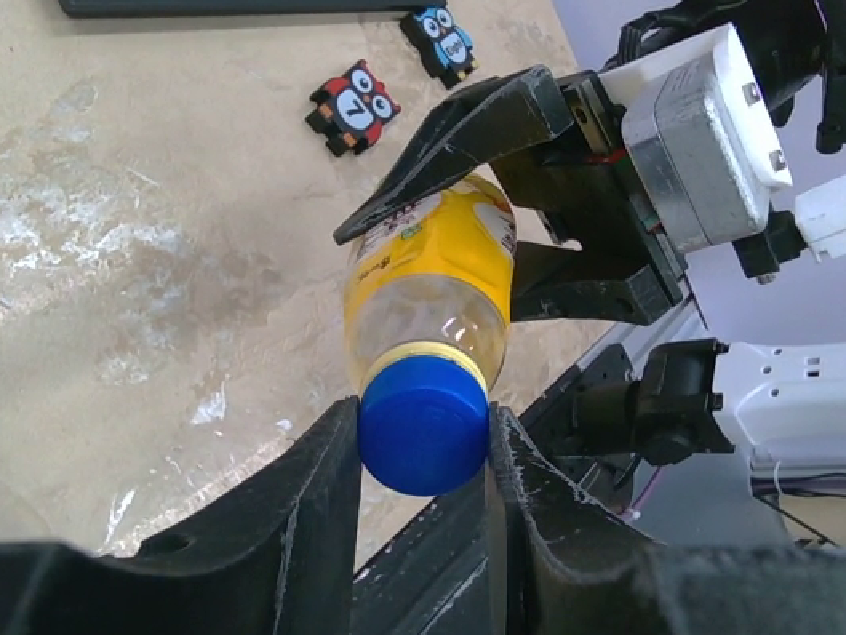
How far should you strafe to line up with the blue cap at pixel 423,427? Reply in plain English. 0.1 cm right, more or less.
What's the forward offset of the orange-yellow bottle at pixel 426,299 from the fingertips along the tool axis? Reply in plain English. Looks like 3.5 cm.
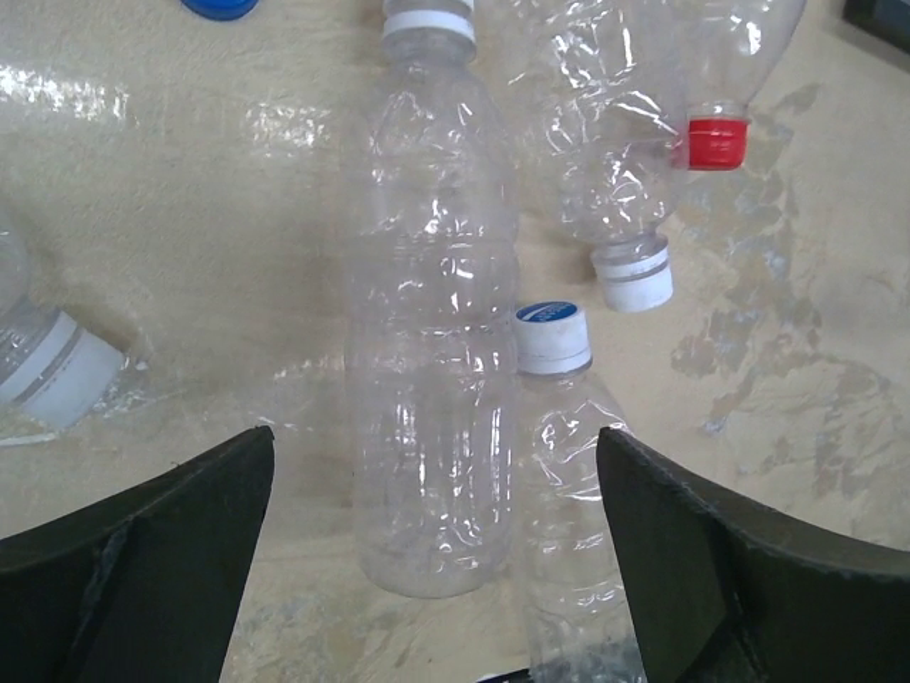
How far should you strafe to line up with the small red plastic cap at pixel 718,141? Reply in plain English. 11.4 cm right, more or less.
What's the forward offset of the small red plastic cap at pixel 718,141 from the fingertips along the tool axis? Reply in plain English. Looks like 13.2 cm.
